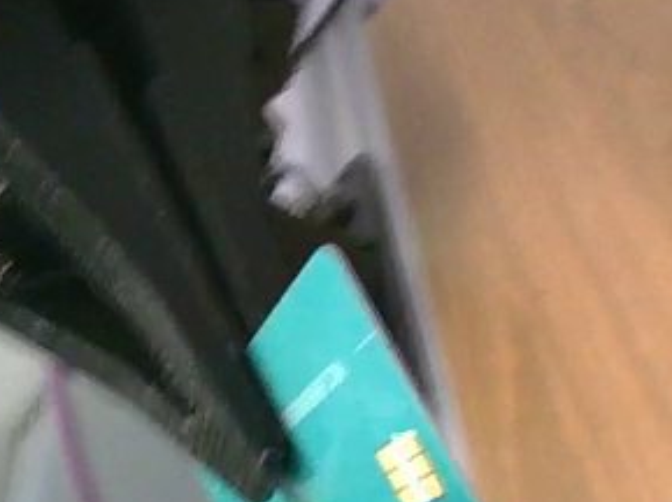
Tell which is farther away: the surface at <628, 189> or the surface at <3, 373>.
the surface at <3, 373>
If I'm looking through this camera, how far away is the surface at <445, 419>?
about 363 mm
Can you tell me which is farther away, the surface at <638, 1> or the surface at <312, 424>?
the surface at <638, 1>
What's the depth of the surface at <224, 393> in this frame?
about 130 mm
